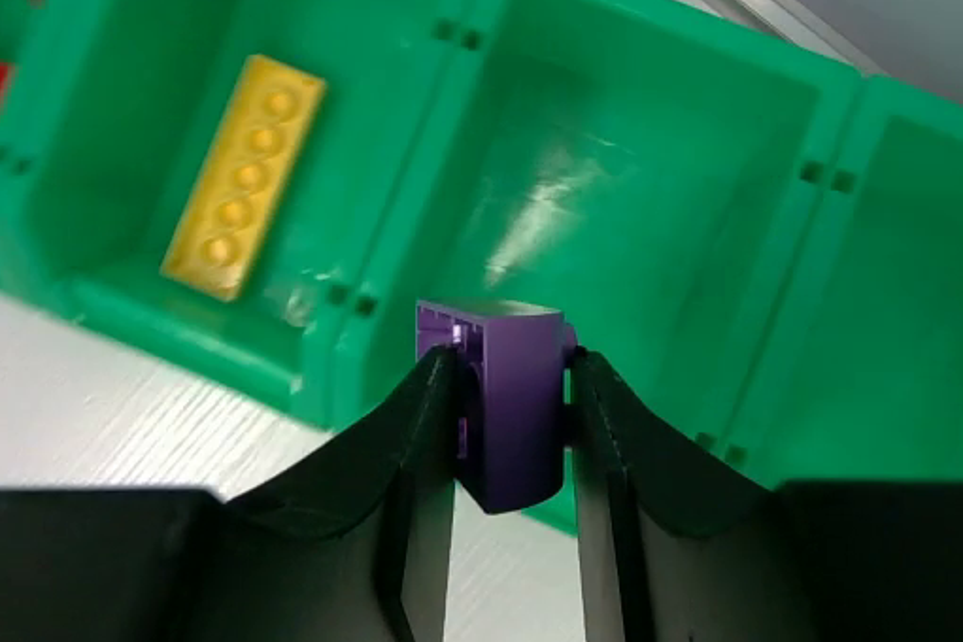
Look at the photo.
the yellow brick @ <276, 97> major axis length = 9.5 cm
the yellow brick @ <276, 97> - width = 3.4 cm
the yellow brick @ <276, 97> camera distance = 29.9 cm
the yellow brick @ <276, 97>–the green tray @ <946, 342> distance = 28.5 cm
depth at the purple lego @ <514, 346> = 12.4 cm
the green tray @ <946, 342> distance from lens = 29.3 cm
